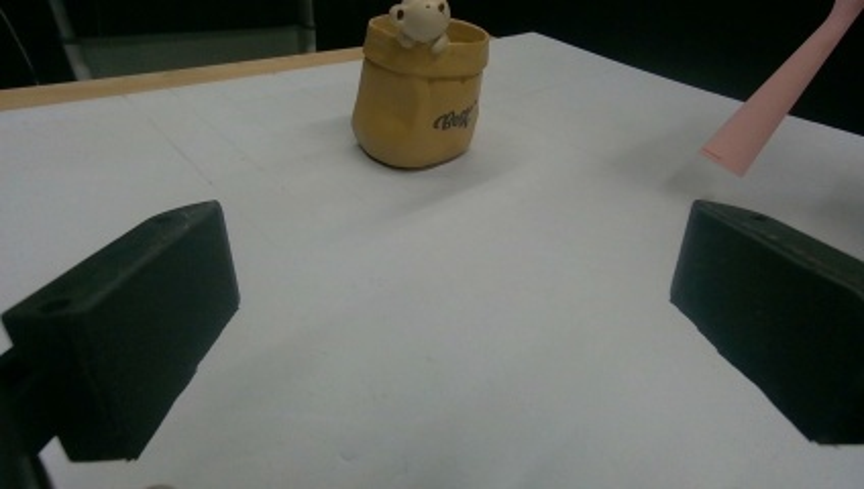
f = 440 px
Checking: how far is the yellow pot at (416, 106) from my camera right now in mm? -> Roughly 257 mm.
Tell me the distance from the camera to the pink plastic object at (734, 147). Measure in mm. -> Roughly 267 mm.
